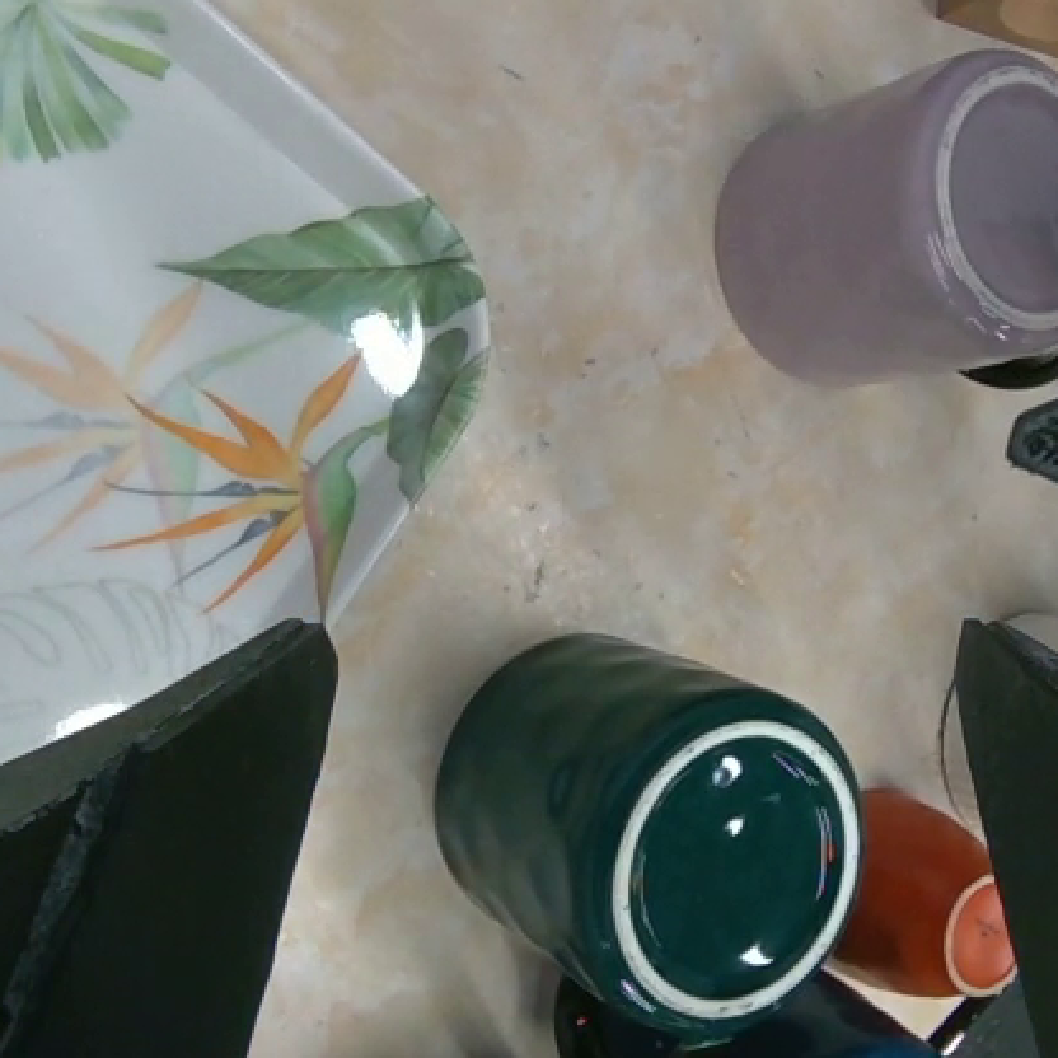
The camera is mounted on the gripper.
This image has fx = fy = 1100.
Which horizontal direction in the frame leads the tray at <19, 316> to the dark green mug?
Right
Does the dark green mug stay within the width that fits between gripper fingers opened to 53 mm? Answer yes or no.
No
Please state whether the dark green mug is down or up from the tray at <19, 316> in the image frame.
Down
